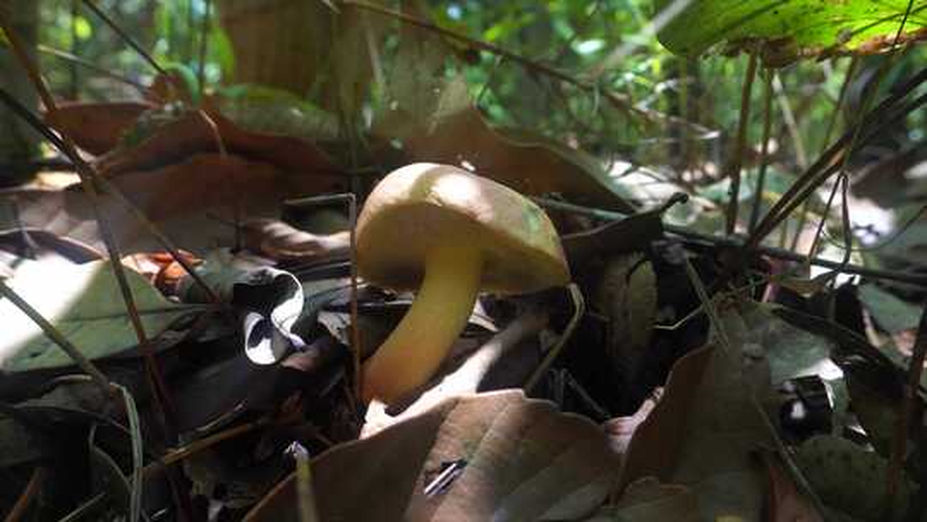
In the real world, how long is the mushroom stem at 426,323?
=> 0.05 m
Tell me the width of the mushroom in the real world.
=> 0.05 m
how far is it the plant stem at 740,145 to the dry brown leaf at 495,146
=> 0.08 m
